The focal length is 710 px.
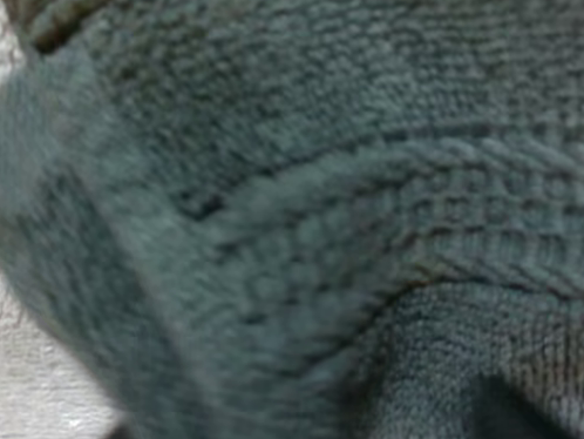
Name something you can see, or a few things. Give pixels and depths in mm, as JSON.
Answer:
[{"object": "towel", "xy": [378, 196], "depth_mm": 96}]

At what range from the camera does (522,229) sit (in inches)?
3.71

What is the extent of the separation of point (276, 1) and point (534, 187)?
0.041 meters

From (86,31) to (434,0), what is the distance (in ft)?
0.150

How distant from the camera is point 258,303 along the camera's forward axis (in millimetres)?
93

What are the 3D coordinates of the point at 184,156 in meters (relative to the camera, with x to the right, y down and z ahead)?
(-0.015, -0.009, 0.098)

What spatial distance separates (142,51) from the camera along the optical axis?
0.097m

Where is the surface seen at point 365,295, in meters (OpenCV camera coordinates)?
(0.010, 0.010, 0.097)

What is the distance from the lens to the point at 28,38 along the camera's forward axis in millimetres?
100

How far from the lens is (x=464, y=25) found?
93mm

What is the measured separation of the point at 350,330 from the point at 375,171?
22 mm

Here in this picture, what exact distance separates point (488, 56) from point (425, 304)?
0.112 ft

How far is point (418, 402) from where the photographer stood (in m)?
0.104

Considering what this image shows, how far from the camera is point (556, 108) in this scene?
92mm

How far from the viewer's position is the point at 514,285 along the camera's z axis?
3.77 inches
